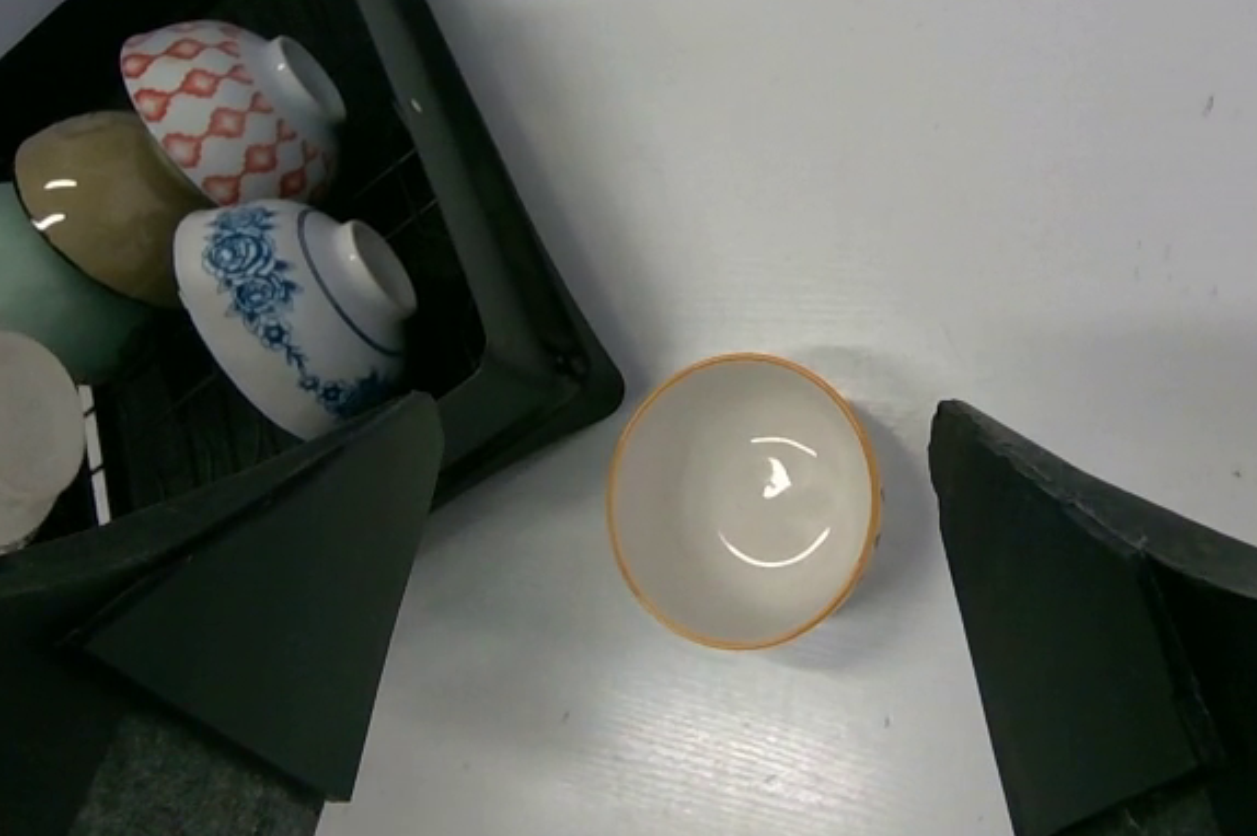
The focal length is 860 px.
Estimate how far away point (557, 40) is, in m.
0.506
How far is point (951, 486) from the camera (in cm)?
13.6
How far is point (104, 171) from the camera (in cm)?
40.4
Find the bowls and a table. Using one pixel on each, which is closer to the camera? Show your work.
Bowls: pixel (287, 307), depth ≈ 33.4 cm
Table: pixel (1043, 55), depth ≈ 38.9 cm
Comparison: 33.4 < 38.9
Closer to the camera: bowls
